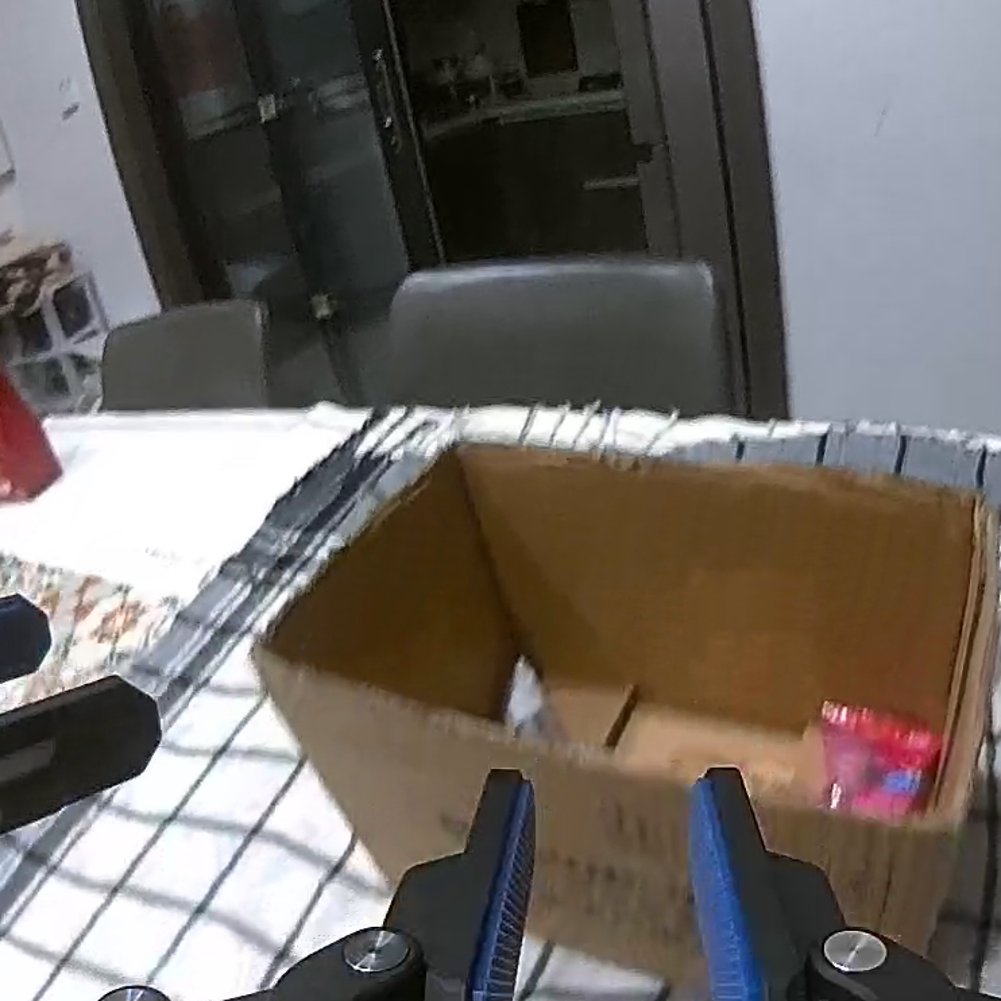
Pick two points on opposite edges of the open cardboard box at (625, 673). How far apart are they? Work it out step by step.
Physical span ≈ 19.8 cm
Edges: (606, 961), (640, 457)
Span in the image = √((640 − 606)² + (961 − 457)²) = 505 px
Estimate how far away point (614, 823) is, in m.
0.224
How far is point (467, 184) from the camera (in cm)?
335.0
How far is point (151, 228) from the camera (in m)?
1.750
